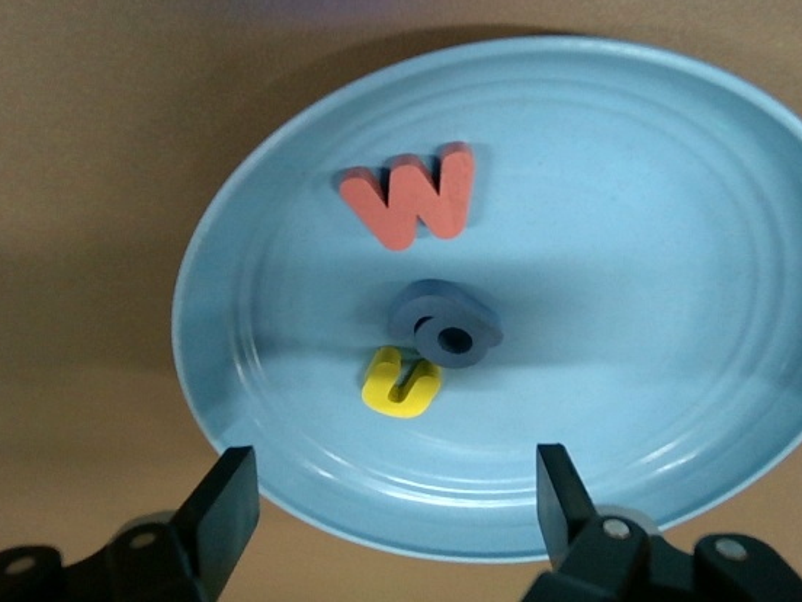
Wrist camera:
### In your own frame, how far and which ways do you need to move to touch the light blue plate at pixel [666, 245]?
(a) 8 cm to the right, then 6 cm up, then 1 cm forward
(b) 8 cm to the right, then 6 cm down, then 1 cm forward
(c) 8 cm to the left, then 6 cm down, then 1 cm forward
(d) 8 cm to the left, then 6 cm up, then 1 cm forward
a

